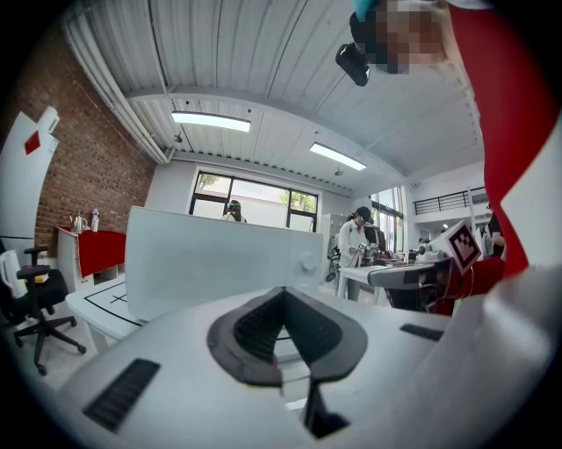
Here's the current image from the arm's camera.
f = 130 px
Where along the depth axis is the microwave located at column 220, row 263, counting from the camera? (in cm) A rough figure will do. 25 cm
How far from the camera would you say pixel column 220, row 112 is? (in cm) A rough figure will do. 163 cm
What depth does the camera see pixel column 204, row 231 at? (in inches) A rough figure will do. 10 in
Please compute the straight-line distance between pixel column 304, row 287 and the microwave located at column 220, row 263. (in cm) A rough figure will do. 20 cm
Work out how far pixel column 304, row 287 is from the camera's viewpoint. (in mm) 297 mm
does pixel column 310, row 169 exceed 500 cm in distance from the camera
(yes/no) no
